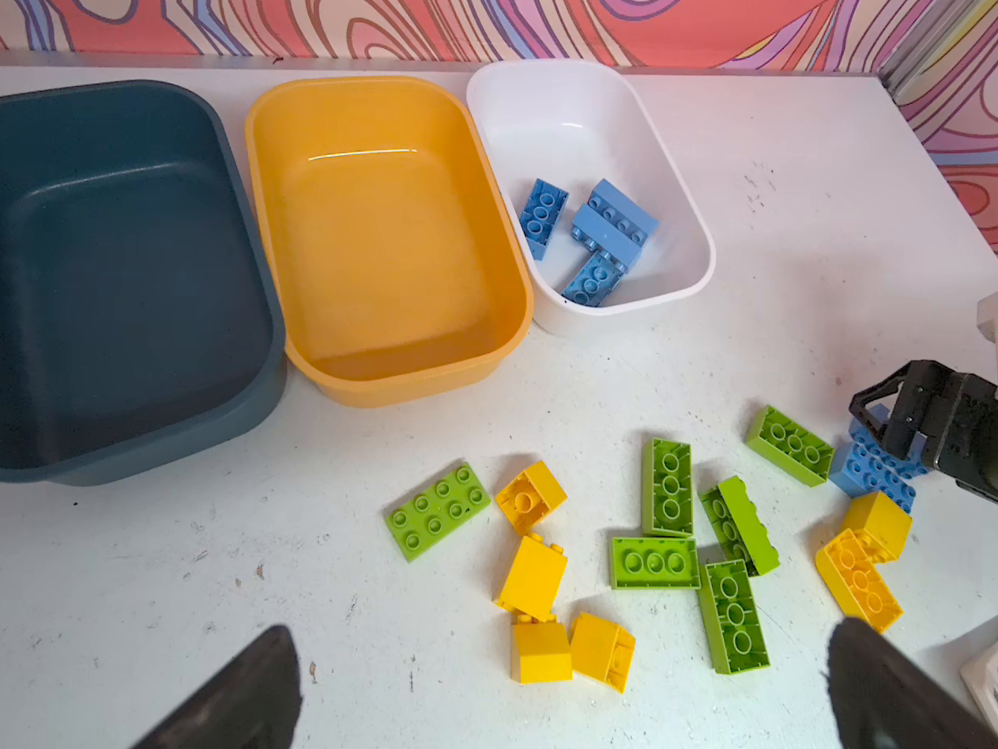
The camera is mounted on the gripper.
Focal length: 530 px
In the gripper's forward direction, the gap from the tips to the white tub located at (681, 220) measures 0.40 m.
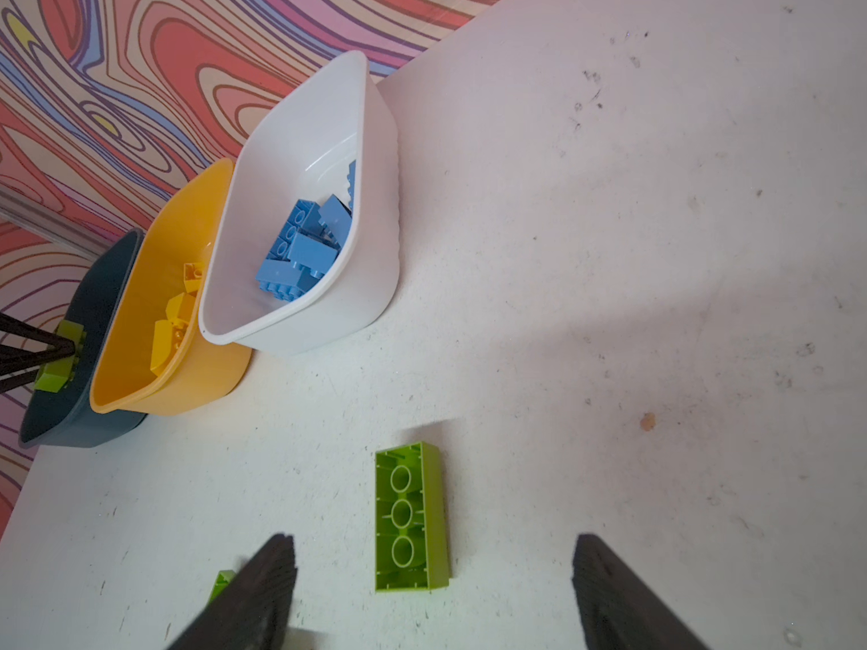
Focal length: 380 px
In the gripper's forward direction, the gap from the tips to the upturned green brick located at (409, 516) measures 0.08 m.
